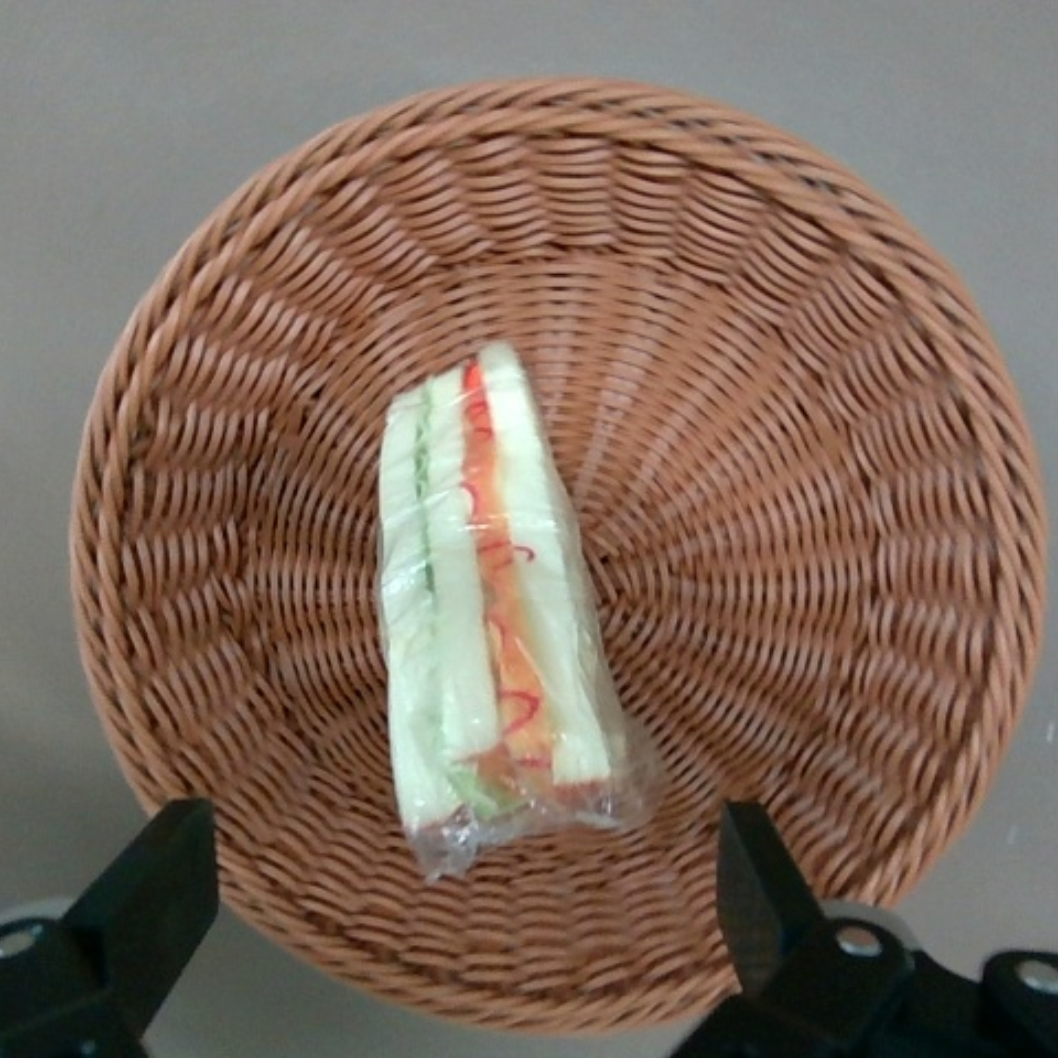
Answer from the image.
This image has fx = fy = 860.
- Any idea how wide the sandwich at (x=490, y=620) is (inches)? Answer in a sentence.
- Side to side, the width of the sandwich at (x=490, y=620) is about 2.2in.
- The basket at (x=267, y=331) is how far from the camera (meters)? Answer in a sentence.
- The distance from the camera to the basket at (x=267, y=331) is 0.271m.
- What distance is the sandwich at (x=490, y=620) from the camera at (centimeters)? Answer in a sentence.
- The range from the camera to the sandwich at (x=490, y=620) is 20.6cm.
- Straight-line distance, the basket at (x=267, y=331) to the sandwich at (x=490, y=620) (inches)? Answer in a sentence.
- distance from the basket at (x=267, y=331) to the sandwich at (x=490, y=620) is roughly 5.2in
